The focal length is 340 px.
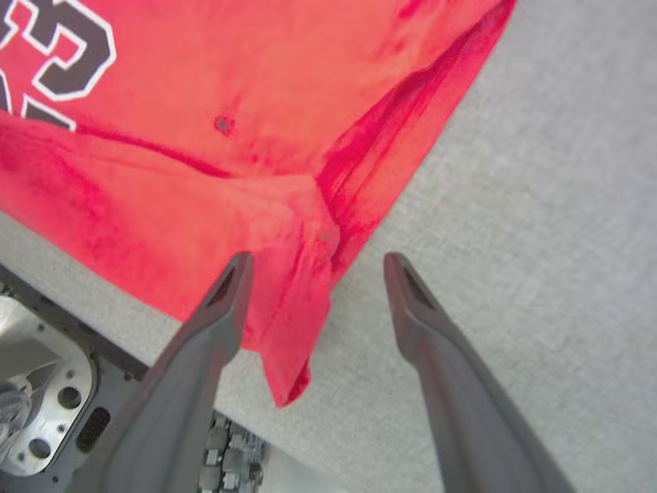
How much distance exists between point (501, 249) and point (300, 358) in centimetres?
10.0

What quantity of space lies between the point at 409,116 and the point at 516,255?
77 millimetres

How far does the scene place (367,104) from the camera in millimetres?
144

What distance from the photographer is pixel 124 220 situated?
0.153 meters

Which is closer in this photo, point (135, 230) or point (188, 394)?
point (188, 394)

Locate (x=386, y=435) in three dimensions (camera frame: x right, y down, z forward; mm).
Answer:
(27, 88, 157)

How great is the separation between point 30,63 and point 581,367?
0.979 feet

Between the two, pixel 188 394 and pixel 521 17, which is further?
pixel 521 17

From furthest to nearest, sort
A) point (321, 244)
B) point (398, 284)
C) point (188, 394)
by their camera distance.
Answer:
point (321, 244) > point (398, 284) > point (188, 394)

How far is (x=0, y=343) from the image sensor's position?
0.328 metres

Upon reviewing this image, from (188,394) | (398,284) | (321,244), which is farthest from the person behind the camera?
(321,244)

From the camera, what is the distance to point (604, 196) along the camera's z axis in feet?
0.496

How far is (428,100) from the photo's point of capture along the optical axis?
0.484 feet

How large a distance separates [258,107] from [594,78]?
0.151 m

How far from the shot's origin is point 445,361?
0.072m

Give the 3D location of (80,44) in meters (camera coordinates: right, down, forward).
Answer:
(-0.118, -0.096, 0.148)

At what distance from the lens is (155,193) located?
0.149 meters

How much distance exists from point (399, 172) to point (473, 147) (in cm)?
3.4

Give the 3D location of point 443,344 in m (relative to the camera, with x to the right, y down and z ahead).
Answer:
(0.025, 0.021, 0.075)

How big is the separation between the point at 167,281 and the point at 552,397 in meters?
0.186

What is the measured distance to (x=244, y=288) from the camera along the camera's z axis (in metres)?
0.097

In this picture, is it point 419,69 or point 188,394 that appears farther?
point 419,69

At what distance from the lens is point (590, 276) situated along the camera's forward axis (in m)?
0.153
